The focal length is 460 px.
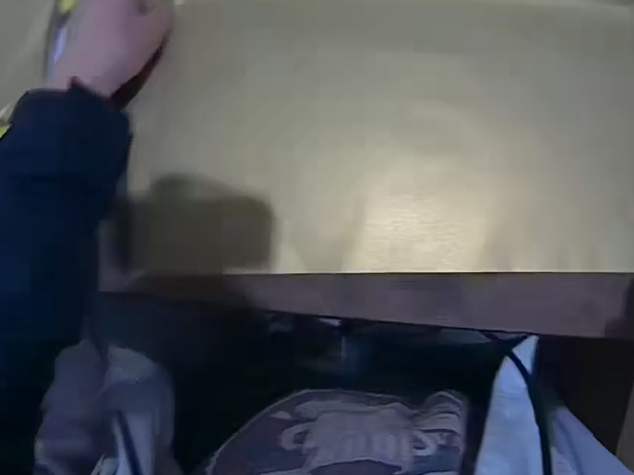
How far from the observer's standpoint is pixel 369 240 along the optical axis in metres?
0.329

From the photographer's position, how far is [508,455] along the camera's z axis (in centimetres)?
20.3

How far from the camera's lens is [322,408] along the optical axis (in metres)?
0.271

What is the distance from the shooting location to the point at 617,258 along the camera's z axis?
326 millimetres

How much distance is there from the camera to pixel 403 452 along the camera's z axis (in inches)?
7.96

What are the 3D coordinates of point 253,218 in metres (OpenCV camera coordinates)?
(-0.046, -0.014, 0.327)

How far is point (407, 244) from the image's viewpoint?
1.079ft

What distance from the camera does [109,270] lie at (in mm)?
319

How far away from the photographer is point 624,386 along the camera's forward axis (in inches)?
18.66

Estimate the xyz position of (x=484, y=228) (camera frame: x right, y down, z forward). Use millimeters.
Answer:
(126, -9, 331)

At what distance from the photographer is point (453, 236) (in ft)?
1.083
